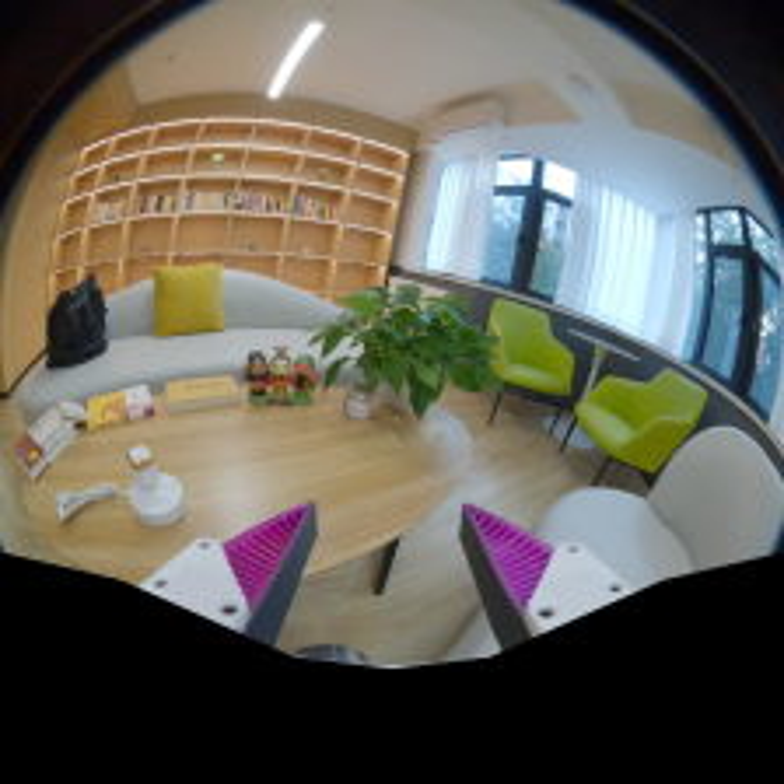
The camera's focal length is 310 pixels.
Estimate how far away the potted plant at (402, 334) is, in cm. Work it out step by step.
Real size ≈ 35.9 cm
Opposite edges: (350, 294), (475, 391)
Size in pixels = √((475 - 350)² + (391 - 294)²) = 158 px
Depth = focal length · real size / size in pixels = 310 · 35.9 / 158 = 70.4 cm
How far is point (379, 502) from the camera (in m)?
0.505
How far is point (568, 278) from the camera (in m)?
2.426
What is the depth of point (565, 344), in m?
2.540
